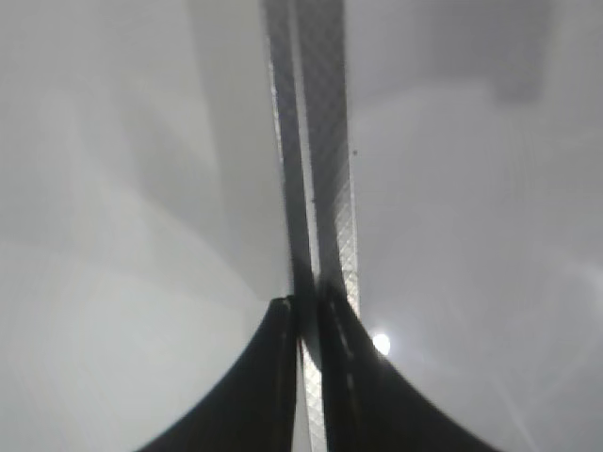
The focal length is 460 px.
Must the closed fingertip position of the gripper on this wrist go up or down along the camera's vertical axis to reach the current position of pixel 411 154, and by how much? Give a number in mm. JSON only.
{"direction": "up", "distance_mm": 49}

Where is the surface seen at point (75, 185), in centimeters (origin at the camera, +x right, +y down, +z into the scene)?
(-5.5, -0.6, 11.5)

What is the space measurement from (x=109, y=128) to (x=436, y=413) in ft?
0.300

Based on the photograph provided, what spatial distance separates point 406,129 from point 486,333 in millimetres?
65

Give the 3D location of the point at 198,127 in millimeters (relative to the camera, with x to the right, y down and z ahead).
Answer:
(-25, -20, 111)

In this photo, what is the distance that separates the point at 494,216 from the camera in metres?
0.122

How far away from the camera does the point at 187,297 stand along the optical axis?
0.421ft

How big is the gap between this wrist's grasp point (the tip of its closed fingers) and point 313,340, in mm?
7

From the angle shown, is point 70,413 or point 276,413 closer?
point 276,413

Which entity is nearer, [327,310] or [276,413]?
[276,413]

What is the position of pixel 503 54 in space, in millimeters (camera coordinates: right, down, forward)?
(46, -36, 107)

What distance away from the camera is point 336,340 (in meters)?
0.094

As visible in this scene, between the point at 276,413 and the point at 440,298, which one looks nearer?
the point at 276,413

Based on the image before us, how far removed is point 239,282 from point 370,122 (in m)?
0.056

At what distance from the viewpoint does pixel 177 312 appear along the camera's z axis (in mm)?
130

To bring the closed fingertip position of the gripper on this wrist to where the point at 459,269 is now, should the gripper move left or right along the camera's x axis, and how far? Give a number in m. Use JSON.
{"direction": "right", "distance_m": 0.040}

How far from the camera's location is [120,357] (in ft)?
0.441

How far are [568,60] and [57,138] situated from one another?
12.1cm

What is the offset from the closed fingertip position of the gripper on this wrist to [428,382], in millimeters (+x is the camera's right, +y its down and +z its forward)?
(35, 16, 19)

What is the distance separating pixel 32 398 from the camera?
0.138m

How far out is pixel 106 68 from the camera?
0.105m

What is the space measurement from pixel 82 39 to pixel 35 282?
0.065 m

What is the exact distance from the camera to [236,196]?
4.63 inches

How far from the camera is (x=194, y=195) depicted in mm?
117
